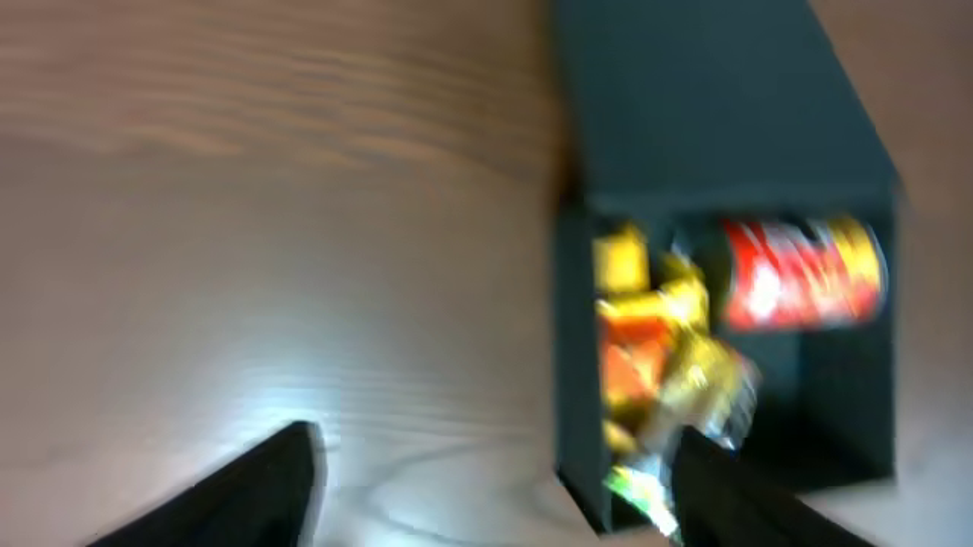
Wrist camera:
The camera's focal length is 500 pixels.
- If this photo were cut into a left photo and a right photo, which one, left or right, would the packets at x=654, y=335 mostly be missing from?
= left
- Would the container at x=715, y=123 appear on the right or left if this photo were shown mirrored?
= left
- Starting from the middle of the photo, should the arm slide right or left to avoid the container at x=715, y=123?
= left
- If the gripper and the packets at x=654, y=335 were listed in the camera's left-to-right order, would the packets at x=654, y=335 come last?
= yes
